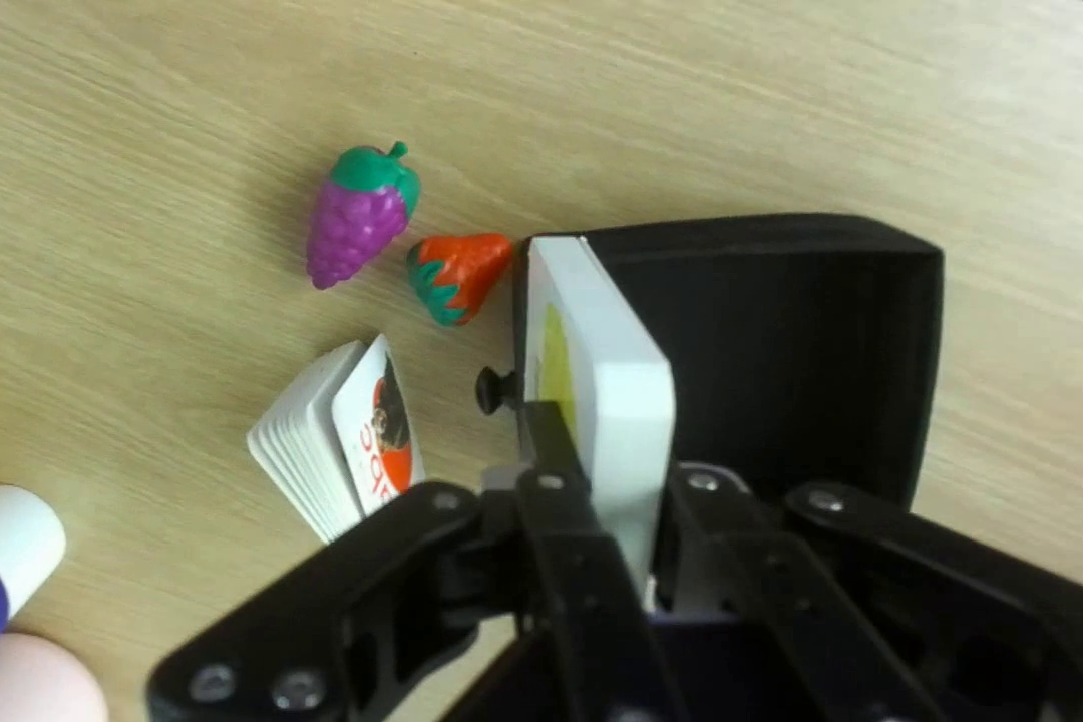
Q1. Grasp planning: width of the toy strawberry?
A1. ~0.044 m

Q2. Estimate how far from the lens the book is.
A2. ~0.148 m

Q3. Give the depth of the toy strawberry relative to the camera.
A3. ~0.339 m

